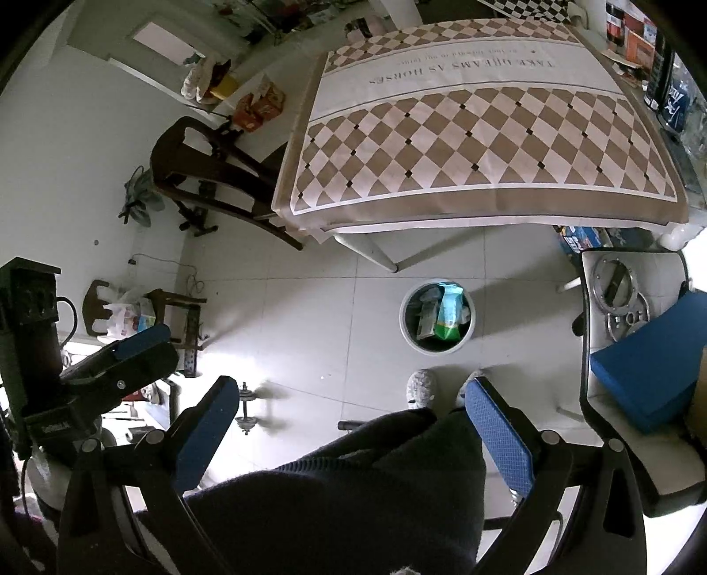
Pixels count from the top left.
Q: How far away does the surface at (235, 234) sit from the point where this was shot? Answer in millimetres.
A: approx. 1860 mm
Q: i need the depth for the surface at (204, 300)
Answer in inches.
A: approx. 74.4 in
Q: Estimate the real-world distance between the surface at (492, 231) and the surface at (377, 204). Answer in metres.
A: approx. 0.800 m
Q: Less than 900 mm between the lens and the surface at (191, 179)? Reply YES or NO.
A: NO
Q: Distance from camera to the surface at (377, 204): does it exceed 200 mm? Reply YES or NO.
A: YES
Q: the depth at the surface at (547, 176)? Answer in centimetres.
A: approx. 33.1 cm
